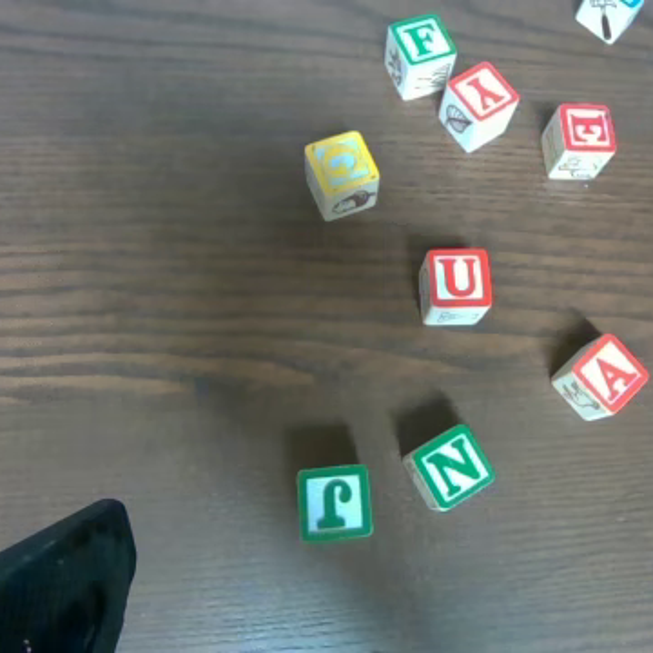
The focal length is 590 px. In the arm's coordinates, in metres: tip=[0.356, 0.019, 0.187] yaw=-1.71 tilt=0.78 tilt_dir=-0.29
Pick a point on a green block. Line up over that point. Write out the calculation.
Green block: pixel (332, 487)
Where the gripper would land: (355, 525)
Offset right in the picture ≈ -0.010 m
Offset up in the picture ≈ 0.016 m
Picture right, in the arm's axes = (cos(yaw), sin(yaw)) = (cos(-1.71), sin(-1.71)) = (-0.139, -0.990)
Picture up, in the arm's axes = (-sin(yaw), cos(yaw)) = (0.990, -0.139)
Move = offset right × picture right + offset up × picture up = -0.010 × (-0.139, -0.990) + 0.016 × (0.990, -0.139) = (0.017, 0.008) m
Goal = tip + move = (0.356, 0.019) + (0.017, 0.008) = (0.373, 0.027) m
Distance to move = √(0.017² + 0.008²) = 0.019 m
Lined up before moving (within 0.02 m)? 0.019 < 0.02, so yes
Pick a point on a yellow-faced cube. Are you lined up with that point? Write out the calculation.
Yellow-faced cube: pixel (341, 164)
Where the gripper would land: (355, 525)
Offset right in the picture ≈ -0.015 m
Offset up in the picture ≈ 0.173 m
Picture right, in the arm's axes = (cos(yaw), sin(yaw)) = (cos(-1.71), sin(-1.71)) = (-0.139, -0.990)
Picture up, in the arm's axes = (-sin(yaw), cos(yaw)) = (0.990, -0.139)
Move = offset right × picture right + offset up × picture up = -0.015 × (-0.139, -0.990) + 0.173 × (0.990, -0.139) = (0.173, -0.009) m
Goal = tip + move = (0.356, 0.019) + (0.173, -0.009) = (0.529, 0.010) m
Distance to move = √(0.173² + (-0.009)²) = 0.173 m
Lined up (within 0.02 m)? 0.173 ≥ 0.02, so no
